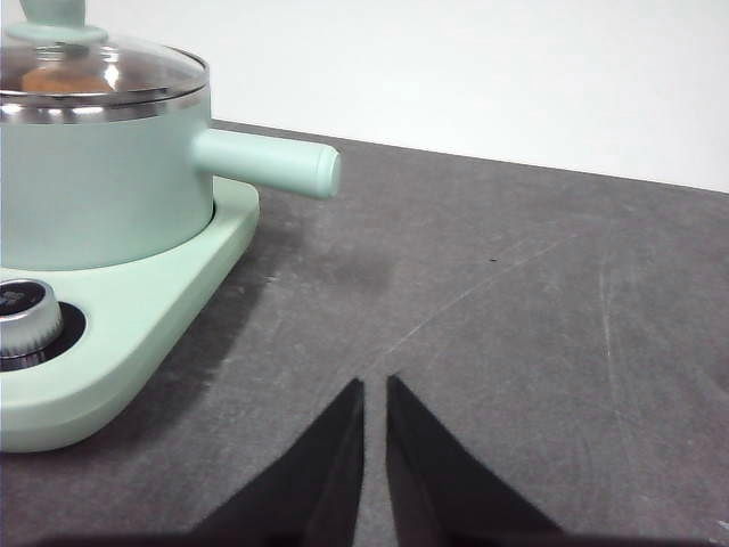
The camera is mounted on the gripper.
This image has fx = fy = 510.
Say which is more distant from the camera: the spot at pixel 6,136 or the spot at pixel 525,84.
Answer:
The spot at pixel 525,84, I'd say.
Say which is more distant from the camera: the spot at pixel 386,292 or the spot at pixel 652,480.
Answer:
The spot at pixel 386,292, I'd say.
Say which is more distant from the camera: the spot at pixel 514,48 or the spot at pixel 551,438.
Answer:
The spot at pixel 514,48, I'd say.
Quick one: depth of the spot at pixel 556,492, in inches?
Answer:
10.2 inches.
